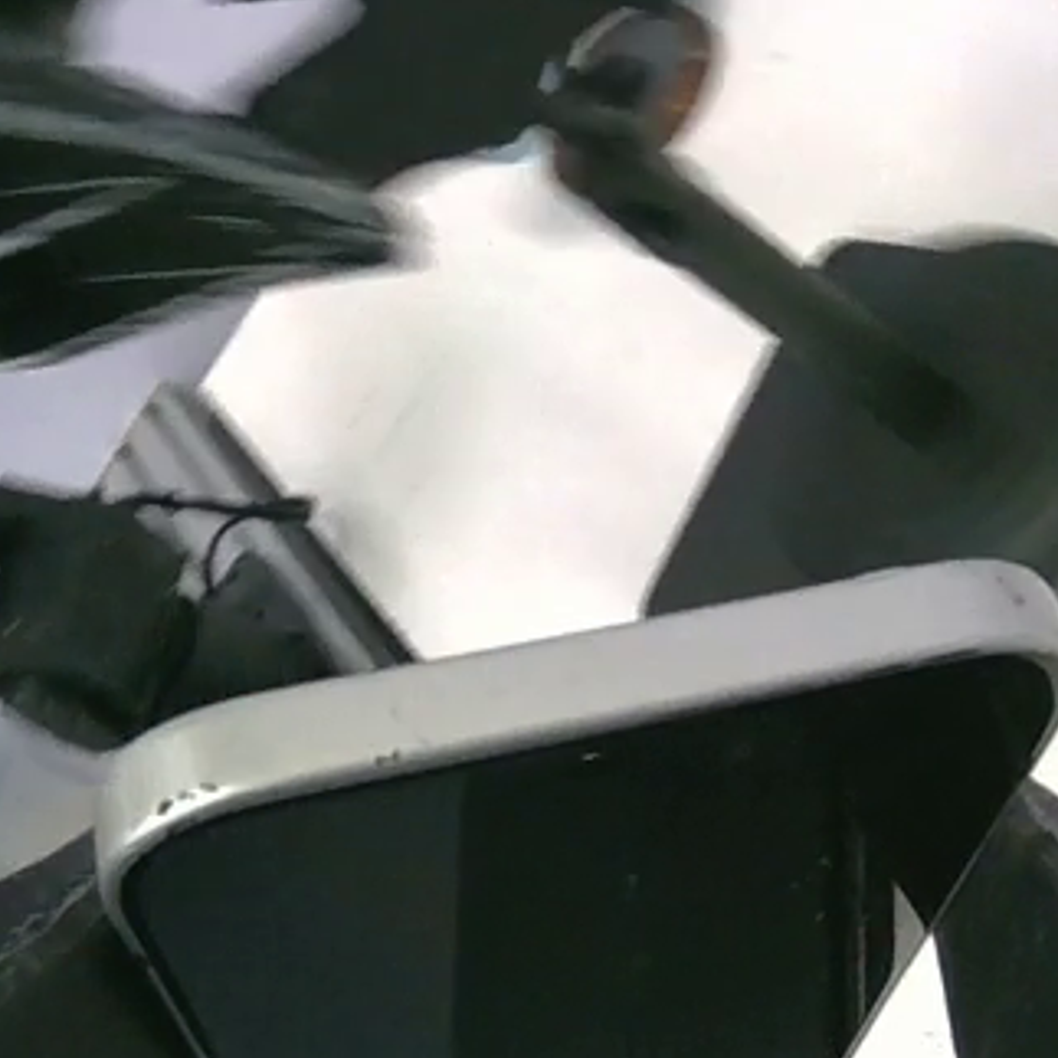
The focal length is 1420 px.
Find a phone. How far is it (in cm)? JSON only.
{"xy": [529, 889], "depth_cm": 10.5}
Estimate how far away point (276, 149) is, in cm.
19.9
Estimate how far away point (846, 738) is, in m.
0.10
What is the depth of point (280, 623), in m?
0.63
